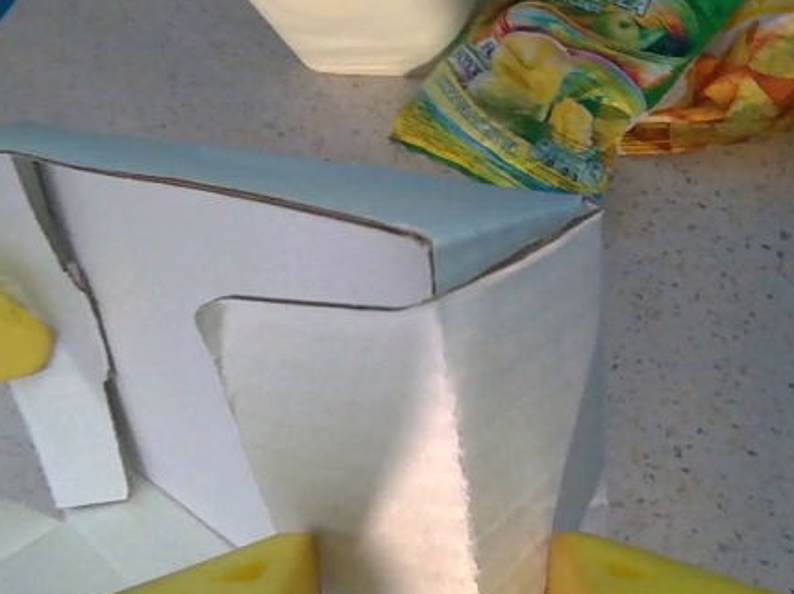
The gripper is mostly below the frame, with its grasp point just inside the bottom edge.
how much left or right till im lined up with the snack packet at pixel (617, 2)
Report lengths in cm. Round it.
9 right
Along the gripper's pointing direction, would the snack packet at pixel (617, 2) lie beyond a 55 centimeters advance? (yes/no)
no
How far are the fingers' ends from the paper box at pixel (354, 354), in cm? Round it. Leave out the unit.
4
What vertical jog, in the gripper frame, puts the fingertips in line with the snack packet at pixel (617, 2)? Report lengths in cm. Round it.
5 up
